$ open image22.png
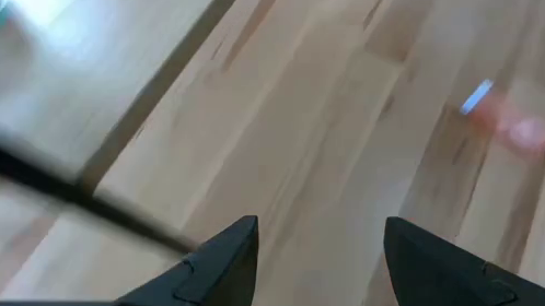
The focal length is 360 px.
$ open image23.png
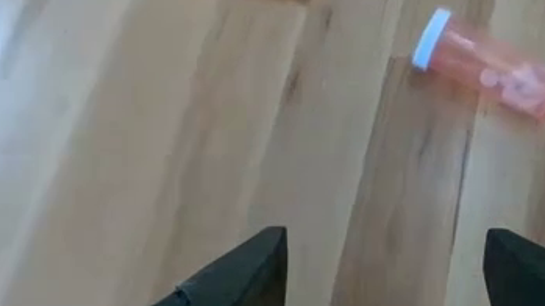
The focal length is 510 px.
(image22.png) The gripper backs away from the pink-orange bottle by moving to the left.
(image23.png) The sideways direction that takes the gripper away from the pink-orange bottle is left.
